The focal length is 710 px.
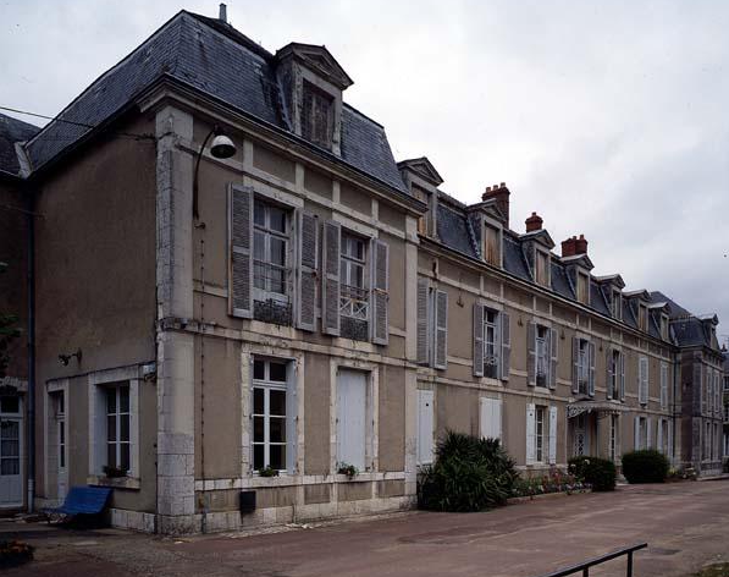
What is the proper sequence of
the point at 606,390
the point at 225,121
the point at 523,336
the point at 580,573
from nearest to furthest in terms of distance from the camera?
the point at 580,573, the point at 225,121, the point at 523,336, the point at 606,390

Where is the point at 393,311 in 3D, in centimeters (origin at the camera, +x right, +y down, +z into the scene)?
(57, 44, 1383)

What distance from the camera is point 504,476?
49.8ft

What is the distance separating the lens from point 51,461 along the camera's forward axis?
1210 centimetres

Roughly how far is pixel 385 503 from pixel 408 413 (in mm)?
1750

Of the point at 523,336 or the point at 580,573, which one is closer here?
the point at 580,573

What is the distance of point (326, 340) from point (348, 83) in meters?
4.71

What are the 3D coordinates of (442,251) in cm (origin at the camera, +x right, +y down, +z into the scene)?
(182, -87, 1646)

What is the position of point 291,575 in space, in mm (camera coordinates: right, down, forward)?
(-747, 2920, 7295)

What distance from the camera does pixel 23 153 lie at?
13.8 metres

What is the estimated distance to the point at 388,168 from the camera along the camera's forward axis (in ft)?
47.3

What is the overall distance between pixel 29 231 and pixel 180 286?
4891 millimetres

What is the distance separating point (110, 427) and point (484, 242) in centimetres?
1087

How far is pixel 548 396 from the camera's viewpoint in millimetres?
20828

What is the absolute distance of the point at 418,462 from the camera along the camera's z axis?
50.1ft

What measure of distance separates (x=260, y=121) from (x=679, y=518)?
399 inches

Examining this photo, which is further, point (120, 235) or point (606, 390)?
point (606, 390)

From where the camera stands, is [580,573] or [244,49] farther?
[244,49]

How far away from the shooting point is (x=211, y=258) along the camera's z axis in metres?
10.3

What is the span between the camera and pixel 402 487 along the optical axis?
44.9 ft

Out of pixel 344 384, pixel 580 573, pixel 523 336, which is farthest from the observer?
pixel 523 336

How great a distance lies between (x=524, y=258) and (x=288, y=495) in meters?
12.3

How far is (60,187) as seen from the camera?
40.6 ft
